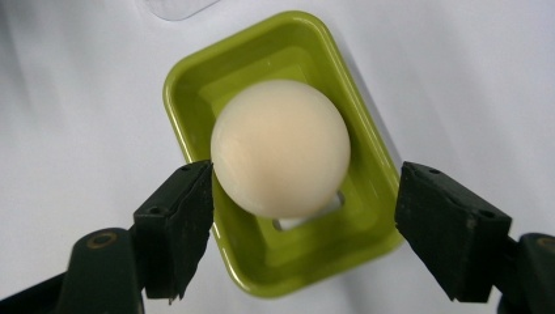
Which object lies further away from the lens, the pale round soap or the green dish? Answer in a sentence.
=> Between the green dish and the pale round soap, the one that lies farther from the camera is the green dish.
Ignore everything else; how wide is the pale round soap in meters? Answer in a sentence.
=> To grasp the pale round soap, the gripper must open about 0.065 meters.
